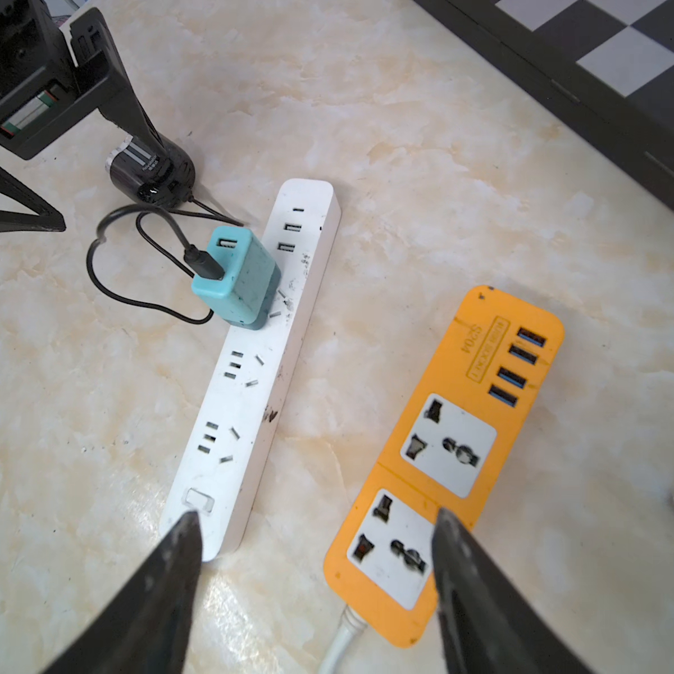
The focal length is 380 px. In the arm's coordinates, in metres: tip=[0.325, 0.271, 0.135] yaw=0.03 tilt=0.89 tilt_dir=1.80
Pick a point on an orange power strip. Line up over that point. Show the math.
Orange power strip: at (442, 459)
Spot straight below the gripper: (363, 520)
Gap right in the picture ≈ 0.038 m
Gap up in the picture ≈ 0.025 m
Picture right, in the arm's axes = (cos(yaw), sin(yaw)) = (cos(0.03), sin(0.03)) = (1.000, 0.030)
Picture up, in the arm's axes = (-sin(yaw), cos(yaw)) = (-0.030, 1.000)
Move = gap right × picture right + gap up × picture up = 0.038 × (1.000, 0.030) + 0.025 × (-0.030, 1.000) = (0.037, 0.026) m
New position = tip + move = (0.325, 0.271) + (0.037, 0.026) = (0.362, 0.297) m
Length of the move = √(0.037² + 0.026²) = 0.045 m
Lined up to begin with (within 0.02 m)? 0.045 ≥ 0.02, so no
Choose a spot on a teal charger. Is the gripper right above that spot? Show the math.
Teal charger: at (236, 296)
Spot straight below the gripper: (363, 520)
Gap right in the picture ≈ -0.057 m
Gap up in the picture ≈ 0.099 m
Picture right, in the arm's axes = (cos(yaw), sin(yaw)) = (cos(0.03), sin(0.03)) = (1.000, 0.030)
Picture up, in the arm's axes = (-sin(yaw), cos(yaw)) = (-0.030, 1.000)
Move = gap right × picture right + gap up × picture up = -0.057 × (1.000, 0.030) + 0.099 × (-0.030, 1.000) = (-0.060, 0.097) m
New position = tip + move = (0.325, 0.271) + (-0.060, 0.097) = (0.265, 0.368) m
Length of the move = √((-0.060)² + 0.097²) = 0.114 m
Lined up (within 0.02 m)? 0.114 ≥ 0.02, so no
